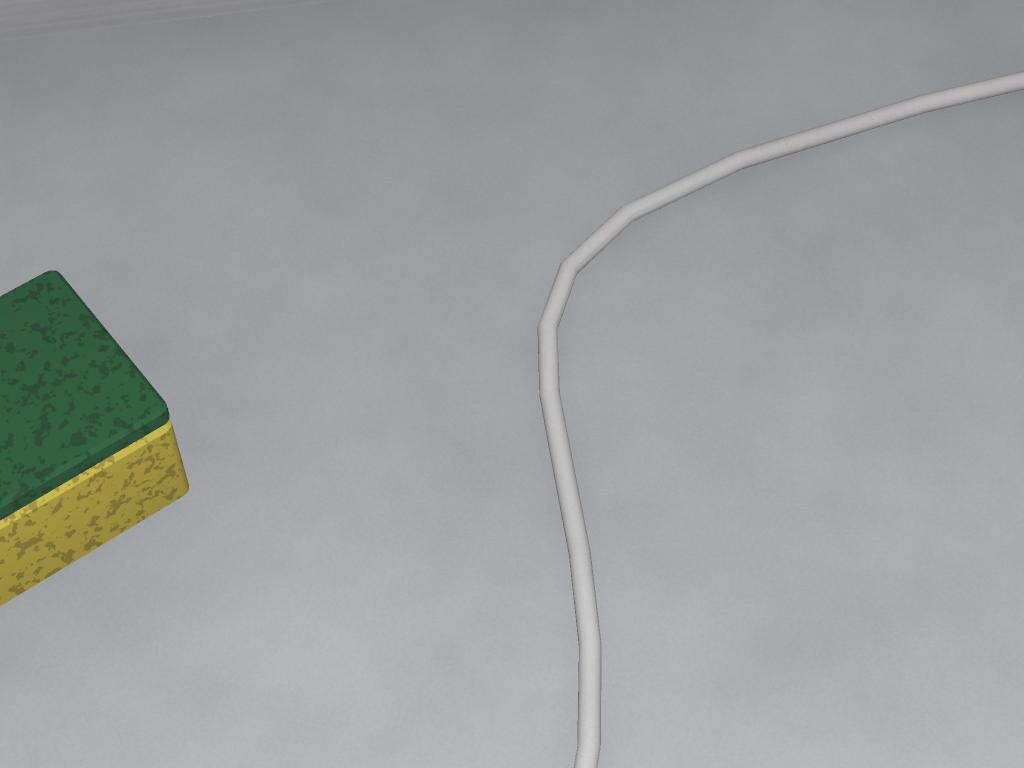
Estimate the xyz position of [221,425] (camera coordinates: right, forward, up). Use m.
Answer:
(-0.074, 0.483, -0.011)

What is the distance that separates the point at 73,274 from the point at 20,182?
0.130ft

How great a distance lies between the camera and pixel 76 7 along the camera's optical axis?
1.851ft

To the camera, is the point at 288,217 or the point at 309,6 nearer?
the point at 288,217

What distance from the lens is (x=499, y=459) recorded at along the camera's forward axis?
1.560ft

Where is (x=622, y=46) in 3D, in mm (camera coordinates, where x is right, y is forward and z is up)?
(33, 564, 101)

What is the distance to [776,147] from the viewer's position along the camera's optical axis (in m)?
0.532

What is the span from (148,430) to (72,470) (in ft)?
0.066

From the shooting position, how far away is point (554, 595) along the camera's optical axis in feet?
1.481

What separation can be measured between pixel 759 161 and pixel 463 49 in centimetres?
9.8

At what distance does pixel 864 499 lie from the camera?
18.37 inches

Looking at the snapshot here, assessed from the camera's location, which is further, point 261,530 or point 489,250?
point 489,250

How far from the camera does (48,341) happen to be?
453 mm

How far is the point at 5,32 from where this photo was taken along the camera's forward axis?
56.8 centimetres

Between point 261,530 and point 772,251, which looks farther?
point 772,251

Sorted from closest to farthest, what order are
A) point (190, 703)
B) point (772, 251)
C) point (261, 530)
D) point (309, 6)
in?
point (190, 703)
point (261, 530)
point (772, 251)
point (309, 6)

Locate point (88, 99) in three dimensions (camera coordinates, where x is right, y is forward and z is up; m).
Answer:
(-0.124, 0.555, 0.084)

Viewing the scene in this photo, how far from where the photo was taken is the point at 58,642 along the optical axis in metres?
0.446

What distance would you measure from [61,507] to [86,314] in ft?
0.161

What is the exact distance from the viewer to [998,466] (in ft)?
1.548

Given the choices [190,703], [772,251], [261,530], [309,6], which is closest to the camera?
[190,703]

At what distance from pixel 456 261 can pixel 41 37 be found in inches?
6.15

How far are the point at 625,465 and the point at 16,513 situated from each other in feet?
0.486
